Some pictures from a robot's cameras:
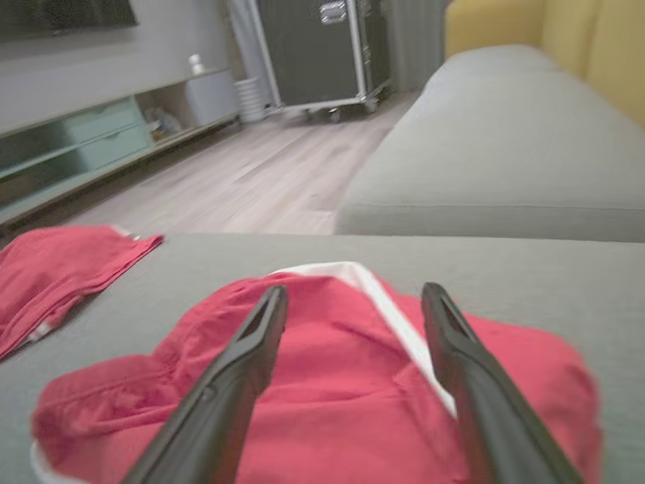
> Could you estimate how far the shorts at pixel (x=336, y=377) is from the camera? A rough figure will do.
Approximately 0.2 m
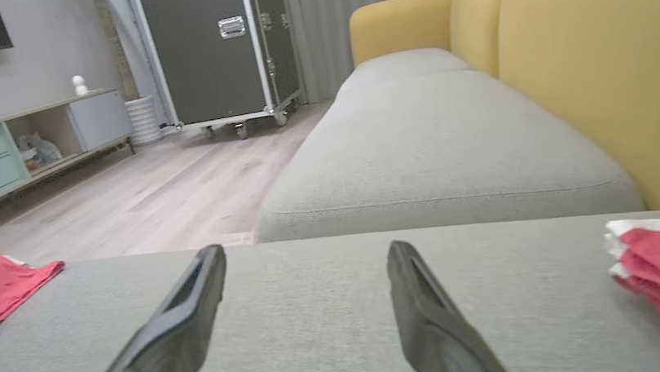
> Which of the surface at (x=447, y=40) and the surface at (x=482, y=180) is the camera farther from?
The surface at (x=447, y=40)
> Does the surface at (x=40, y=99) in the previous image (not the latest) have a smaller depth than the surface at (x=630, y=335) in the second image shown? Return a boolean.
False
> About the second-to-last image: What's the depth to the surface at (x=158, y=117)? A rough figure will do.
Approximately 2.5 m
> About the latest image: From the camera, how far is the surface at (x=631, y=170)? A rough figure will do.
Approximately 0.6 m
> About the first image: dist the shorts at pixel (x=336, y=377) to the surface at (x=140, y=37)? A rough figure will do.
Approximately 3.0 m
